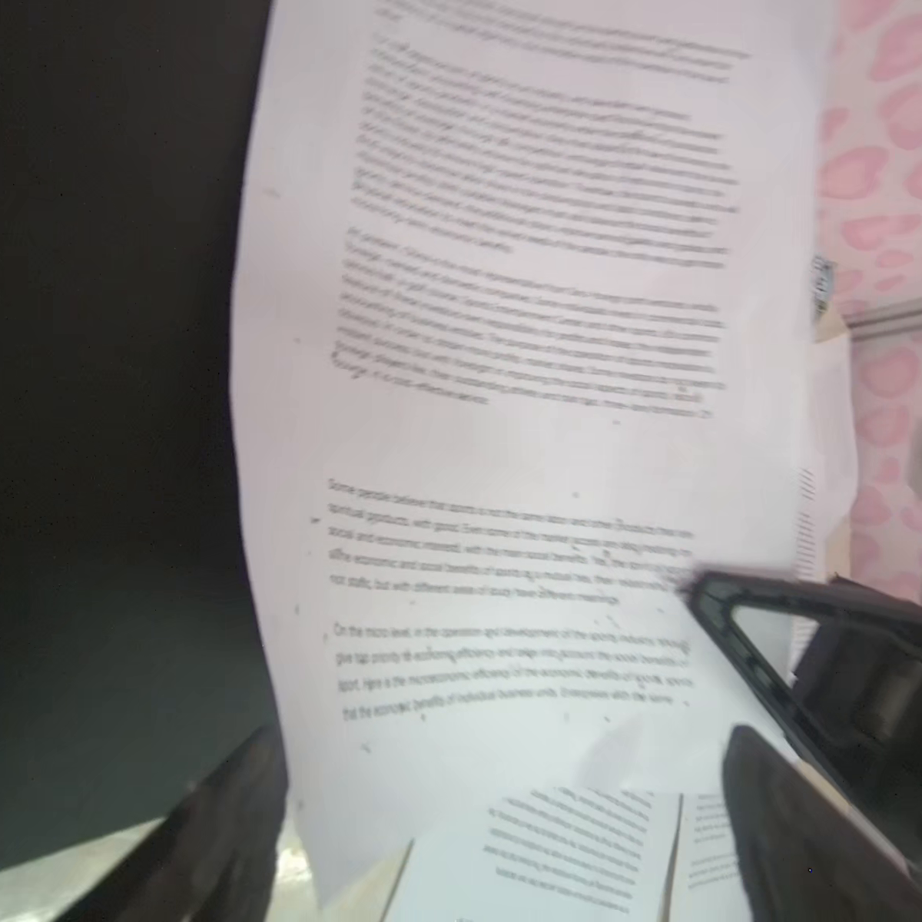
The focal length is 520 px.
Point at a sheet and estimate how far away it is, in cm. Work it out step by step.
Position in the image: (522, 334)
Edges: (234, 426), (799, 462)
Span in pixels = sqrt((799 - 234)^2 + (462 - 426)^2) = 566 px
Physical span ≈ 21.1 cm
Distance = focal length * physical span / span in pixels = 520 * 21.1 / 566 = 19.4 cm
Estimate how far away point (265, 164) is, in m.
0.167
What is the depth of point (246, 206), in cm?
16.2
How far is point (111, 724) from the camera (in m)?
0.134
